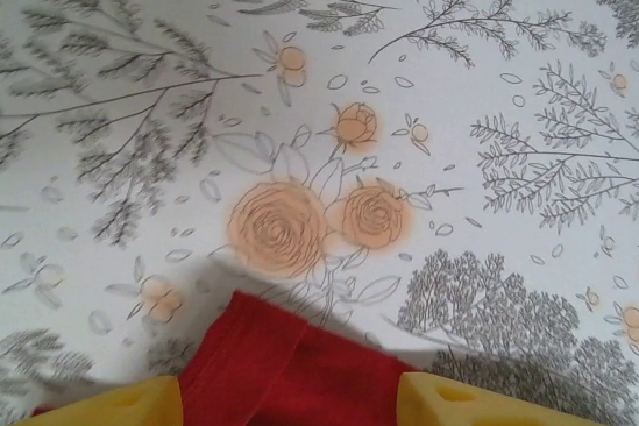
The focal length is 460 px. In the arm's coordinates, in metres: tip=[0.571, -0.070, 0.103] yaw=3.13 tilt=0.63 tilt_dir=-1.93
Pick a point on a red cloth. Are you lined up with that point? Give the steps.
Red cloth: pixel (291, 403)
Spot straight below the gripper: (242, 351)
Offset right in the picture ≈ 0.017 m
Offset up in the picture ≈ -0.020 m
Picture right, in the arm's axes = (cos(yaw), sin(yaw)) = (cos(3.13), sin(3.13)) = (-1.000, 0.012)
Picture up, in the arm's axes = (-sin(yaw), cos(yaw)) = (-0.012, -1.000)
Move = offset right × picture right + offset up × picture up = 0.017 × (-1.000, 0.012) + (-0.020) × (-0.012, -1.000) = (-0.017, 0.020) m
Target = tip + move = (0.571, -0.070) + (-0.017, 0.020) = (0.554, -0.050) m
Length of the move = √((-0.017)² + 0.020²) = 0.026 m
Lined up (within 0.02 m)? 0.026 ≥ 0.02, so no
